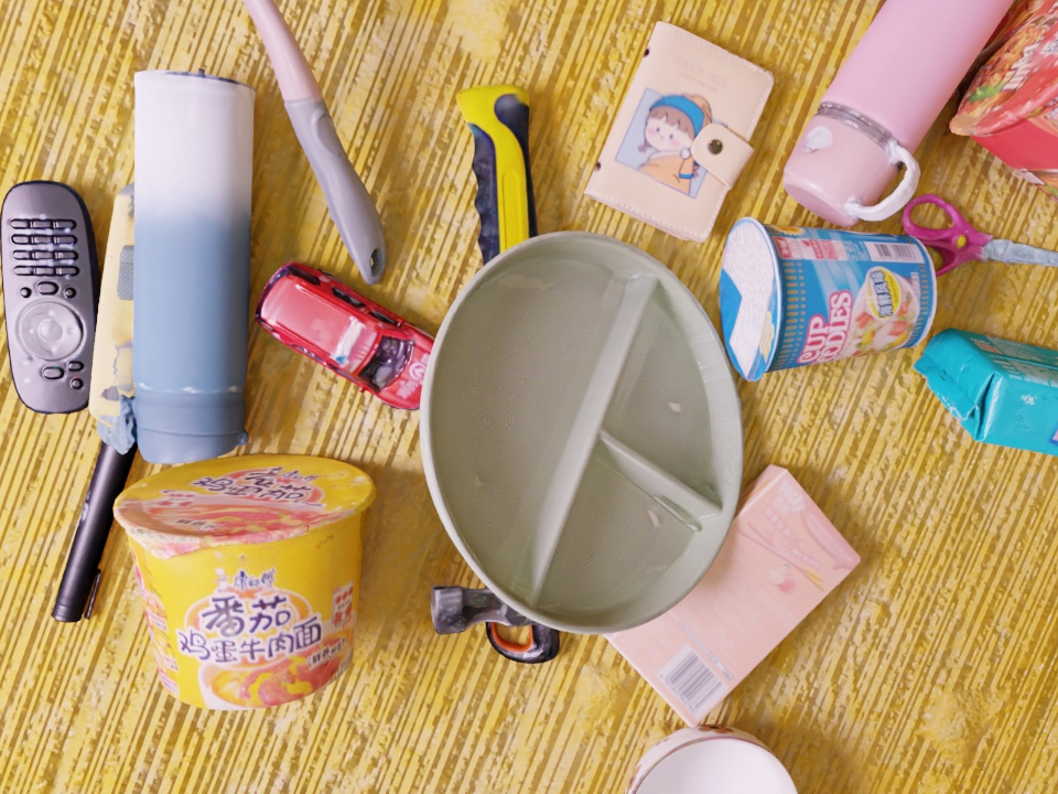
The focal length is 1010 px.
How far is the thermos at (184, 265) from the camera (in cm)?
58.4
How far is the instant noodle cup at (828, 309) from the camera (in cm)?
61.8
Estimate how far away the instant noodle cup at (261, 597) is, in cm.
58.1
